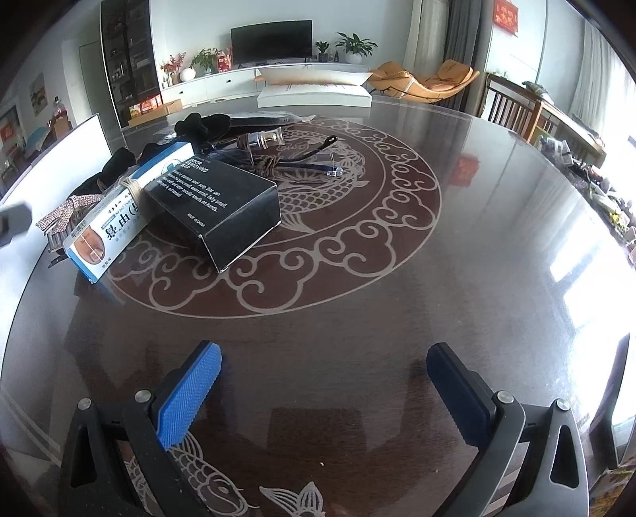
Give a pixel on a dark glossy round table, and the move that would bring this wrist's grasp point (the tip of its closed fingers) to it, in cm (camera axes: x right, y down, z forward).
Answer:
(457, 278), offset (9.0, -3.3, 1.7)

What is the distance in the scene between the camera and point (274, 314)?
0.130 m

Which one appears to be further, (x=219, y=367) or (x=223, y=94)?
(x=223, y=94)

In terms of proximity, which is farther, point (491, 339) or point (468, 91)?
point (468, 91)

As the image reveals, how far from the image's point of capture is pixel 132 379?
10.0cm

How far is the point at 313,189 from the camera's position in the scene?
19.8cm

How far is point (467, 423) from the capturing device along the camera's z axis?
0.204ft

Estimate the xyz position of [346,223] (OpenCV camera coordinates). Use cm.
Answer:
(1.8, -3.5, 17.3)

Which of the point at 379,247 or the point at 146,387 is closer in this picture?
the point at 146,387

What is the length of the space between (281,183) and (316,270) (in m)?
0.099

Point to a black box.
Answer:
(218, 198)

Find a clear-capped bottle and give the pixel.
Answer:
[260,138]

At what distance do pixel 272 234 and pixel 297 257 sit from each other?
0.028 meters

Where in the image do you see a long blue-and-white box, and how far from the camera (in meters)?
[127,210], 0.146 meters

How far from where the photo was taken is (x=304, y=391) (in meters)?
0.106

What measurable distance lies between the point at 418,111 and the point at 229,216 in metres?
0.463

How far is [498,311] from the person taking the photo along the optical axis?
0.130m

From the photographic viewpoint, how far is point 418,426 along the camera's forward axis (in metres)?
0.094

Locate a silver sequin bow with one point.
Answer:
(60,216)

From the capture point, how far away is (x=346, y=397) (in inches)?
4.10

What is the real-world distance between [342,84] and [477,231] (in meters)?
0.437

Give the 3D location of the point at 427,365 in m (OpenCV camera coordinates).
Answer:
(0.053, 0.046, 0.108)

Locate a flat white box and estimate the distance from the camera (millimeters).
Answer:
[313,98], 357 millimeters
